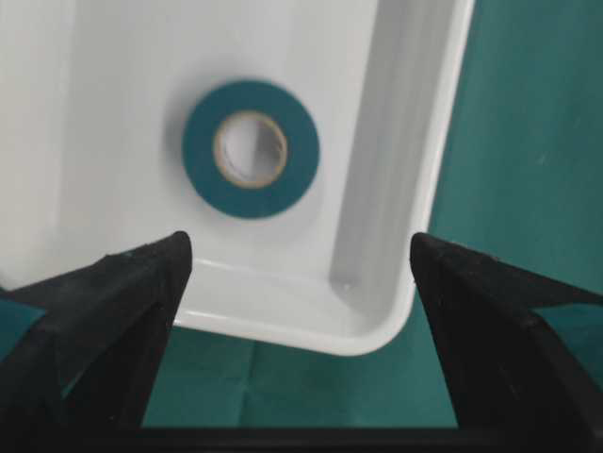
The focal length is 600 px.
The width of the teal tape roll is 2.7 in.
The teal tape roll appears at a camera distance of 11.9 in.
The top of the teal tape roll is 0.8 in above the tabletop.
